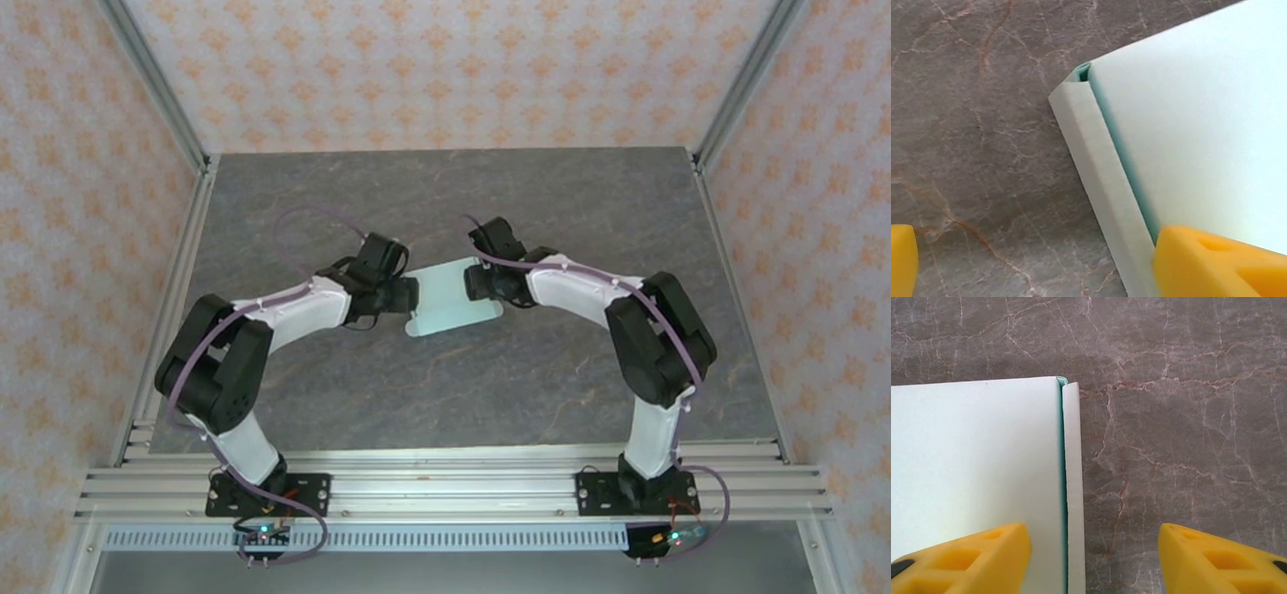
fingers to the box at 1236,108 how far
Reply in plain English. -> Looks like 63 mm.
